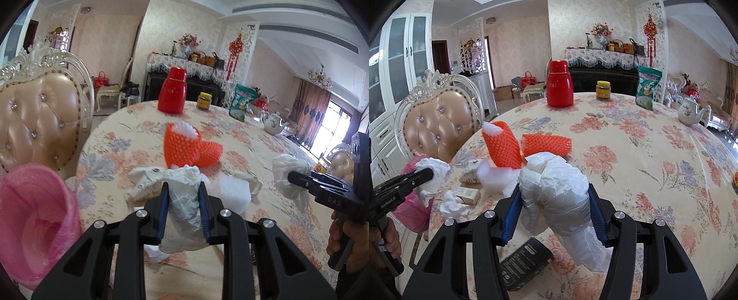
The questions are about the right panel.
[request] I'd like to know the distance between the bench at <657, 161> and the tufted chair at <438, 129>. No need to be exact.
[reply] 89 cm.
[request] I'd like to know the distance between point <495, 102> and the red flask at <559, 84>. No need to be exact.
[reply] 376 cm.
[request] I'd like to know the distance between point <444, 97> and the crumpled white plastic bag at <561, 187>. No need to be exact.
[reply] 74 cm.
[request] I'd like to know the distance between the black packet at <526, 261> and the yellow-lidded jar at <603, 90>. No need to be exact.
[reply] 83 cm.
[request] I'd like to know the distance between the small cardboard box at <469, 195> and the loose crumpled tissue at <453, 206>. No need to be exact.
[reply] 5 cm.
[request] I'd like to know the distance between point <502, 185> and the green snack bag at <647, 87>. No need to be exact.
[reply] 82 cm.
